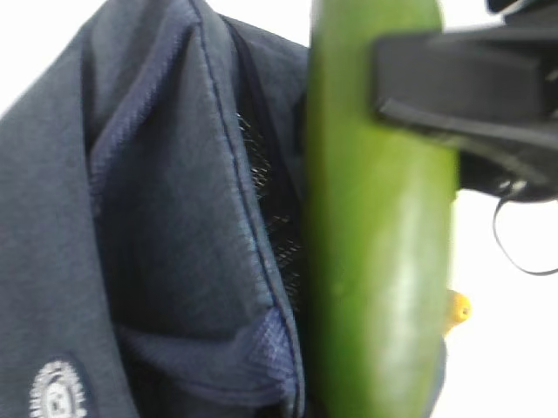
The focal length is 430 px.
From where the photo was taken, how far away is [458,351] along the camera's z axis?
454 mm

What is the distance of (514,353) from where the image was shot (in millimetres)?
508

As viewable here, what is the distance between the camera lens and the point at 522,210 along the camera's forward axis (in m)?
0.679

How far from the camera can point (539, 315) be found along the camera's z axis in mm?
573

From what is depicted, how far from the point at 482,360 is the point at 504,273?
14.8 cm

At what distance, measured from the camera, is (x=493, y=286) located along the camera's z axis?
542 mm

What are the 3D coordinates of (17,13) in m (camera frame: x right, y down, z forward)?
(-0.205, -0.141, 0.337)

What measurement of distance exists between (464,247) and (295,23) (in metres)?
0.352

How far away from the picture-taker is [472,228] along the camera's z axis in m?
0.575

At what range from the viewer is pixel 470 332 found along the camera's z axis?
1.573ft

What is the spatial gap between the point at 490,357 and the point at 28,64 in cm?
52.9

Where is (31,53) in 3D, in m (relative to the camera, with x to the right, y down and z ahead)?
(-0.189, -0.108, 0.330)

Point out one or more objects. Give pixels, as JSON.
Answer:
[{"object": "white emblem", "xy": [57, 393]}, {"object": "cucumber", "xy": [379, 245]}]

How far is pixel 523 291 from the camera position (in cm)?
57.8

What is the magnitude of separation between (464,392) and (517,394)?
0.094 m
